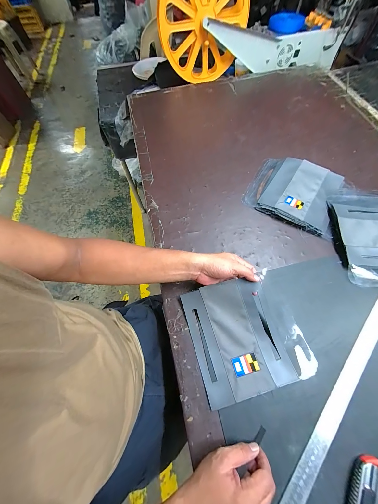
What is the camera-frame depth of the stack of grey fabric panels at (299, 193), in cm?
55.1
